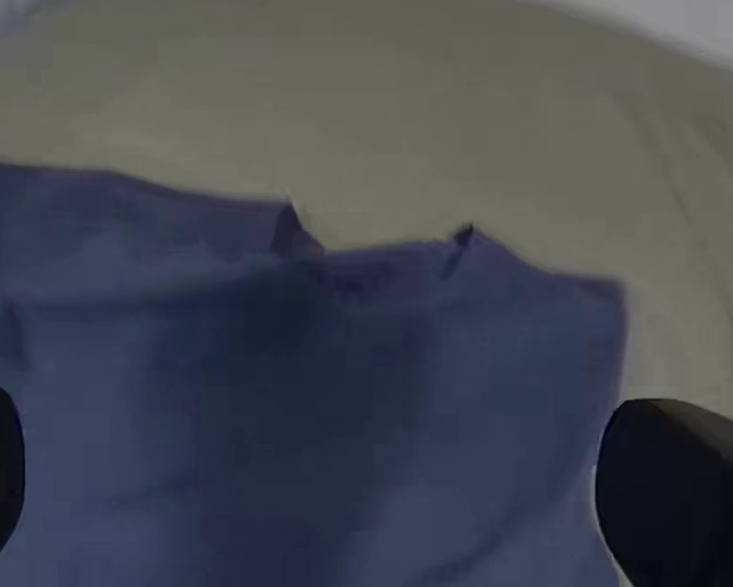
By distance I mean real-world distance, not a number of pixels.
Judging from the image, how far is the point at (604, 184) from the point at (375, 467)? Around 36.0 cm.
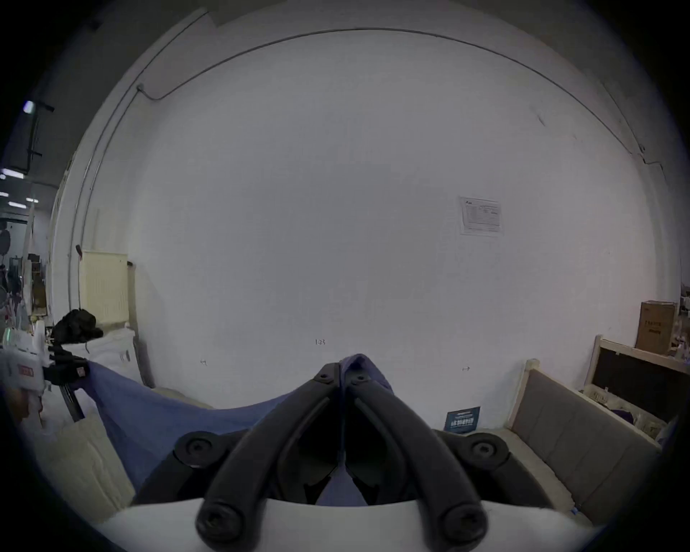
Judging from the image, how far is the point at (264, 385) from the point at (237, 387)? Around 16.6 cm.
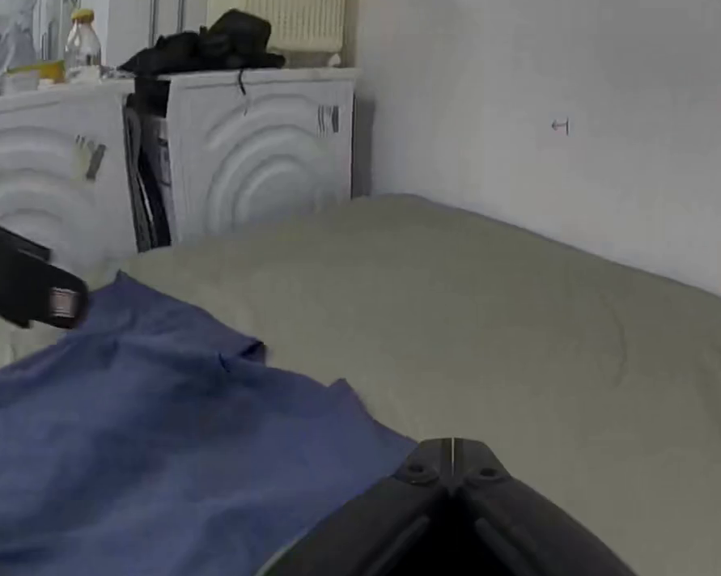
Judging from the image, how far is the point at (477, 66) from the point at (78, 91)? Around 93.3 cm.
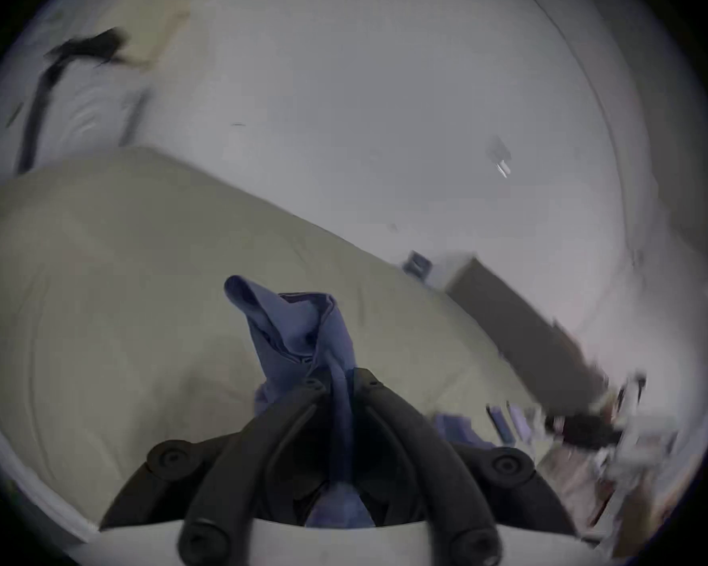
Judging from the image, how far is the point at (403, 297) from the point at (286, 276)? Around 52.1 cm.
